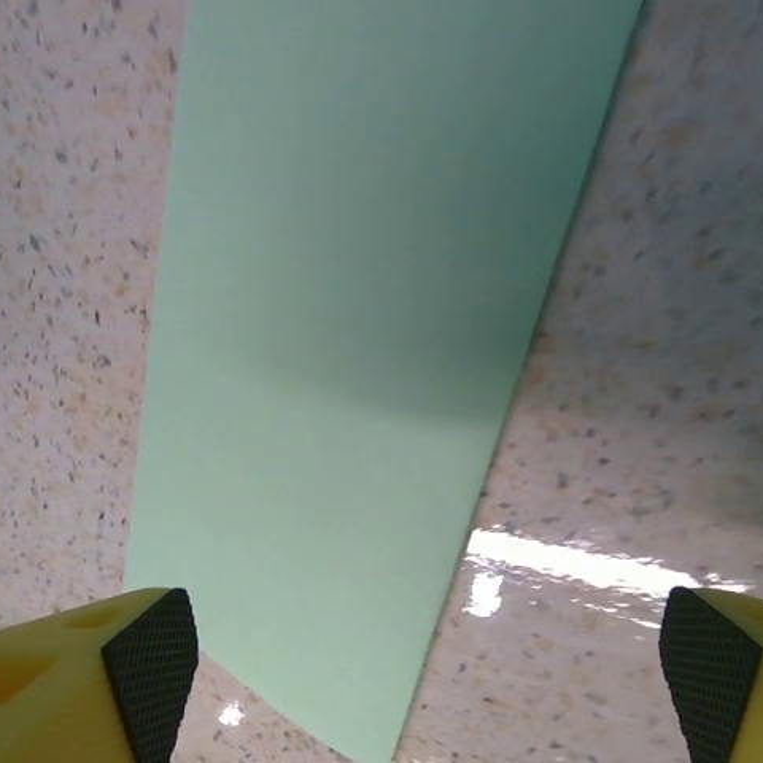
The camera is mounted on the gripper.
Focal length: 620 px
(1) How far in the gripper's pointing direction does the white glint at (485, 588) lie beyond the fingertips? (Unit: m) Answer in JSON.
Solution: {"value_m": 0.033}
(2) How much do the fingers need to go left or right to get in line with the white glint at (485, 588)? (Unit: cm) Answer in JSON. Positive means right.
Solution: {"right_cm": 1.3}
